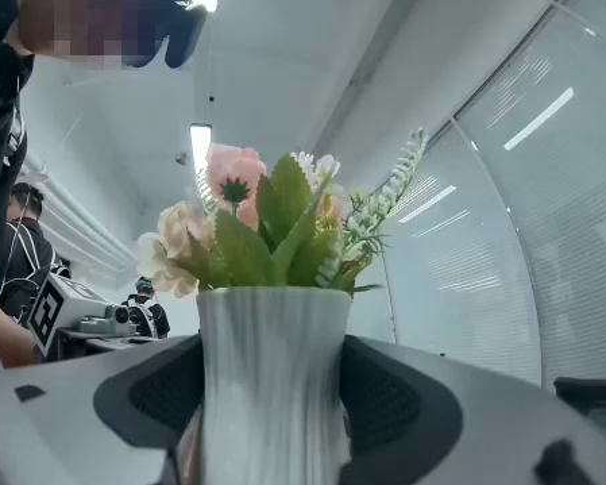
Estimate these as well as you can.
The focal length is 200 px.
What is the depth value of pixel 281,54? (Unit: m)
1.62 m
how far away is pixel 351,187 from the camera in this shot
(Unit: m)
2.54 m
Let me know the depth of pixel 146,184. (Unit: m)
2.89 m
closest to cam between pixel 423,180 and pixel 132,233?
pixel 423,180
Could you work out the distance between pixel 189,158 and pixel 146,184? (Unit: m)
1.55 m
please estimate depth for pixel 189,158
(Unit: m)
2.17 m
